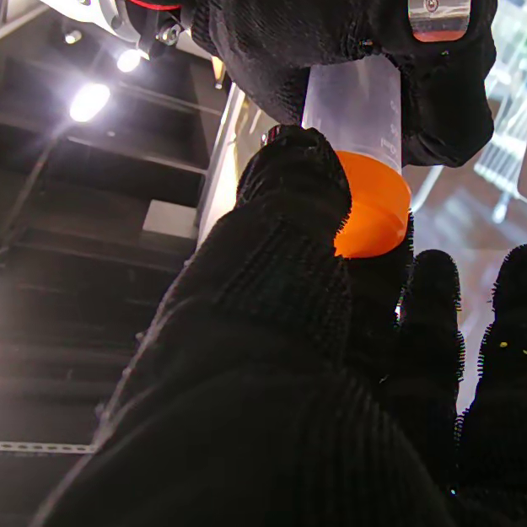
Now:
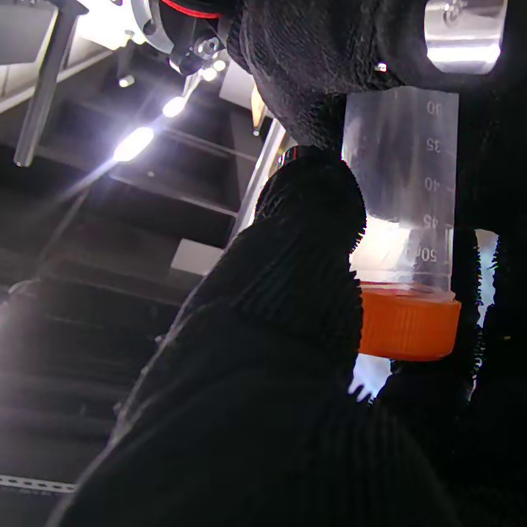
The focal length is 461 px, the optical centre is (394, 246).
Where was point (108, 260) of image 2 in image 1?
[76, 225]
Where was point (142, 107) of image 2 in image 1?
[95, 61]
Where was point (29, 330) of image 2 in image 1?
[3, 300]
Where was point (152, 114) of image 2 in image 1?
[106, 69]
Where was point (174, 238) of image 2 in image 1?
[144, 199]
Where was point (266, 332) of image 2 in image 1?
on the gripper
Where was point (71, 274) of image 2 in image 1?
[39, 242]
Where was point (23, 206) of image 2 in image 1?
out of view
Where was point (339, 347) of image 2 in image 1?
on the gripper
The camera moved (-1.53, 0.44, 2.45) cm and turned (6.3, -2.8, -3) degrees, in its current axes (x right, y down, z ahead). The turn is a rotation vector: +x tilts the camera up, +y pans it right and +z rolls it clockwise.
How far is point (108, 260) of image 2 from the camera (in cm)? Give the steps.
In image 1: (76, 225)
Lens distortion: small
Without the rotation = (76, 225) rotated by (-6.3, 2.8, 3) degrees = (109, 260)
Shift in x = 109 − 108 = 1 px, too small to triangulate
Depth by eye ≈ 346.1 cm
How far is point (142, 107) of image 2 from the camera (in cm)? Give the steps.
In image 1: (95, 61)
Lens distortion: small
Without the rotation = (95, 61) rotated by (-6.3, 2.8, 3) degrees = (144, 108)
Shift in x = 144 − 142 = 2 px, too small to triangulate
Depth by eye ≈ 398.6 cm
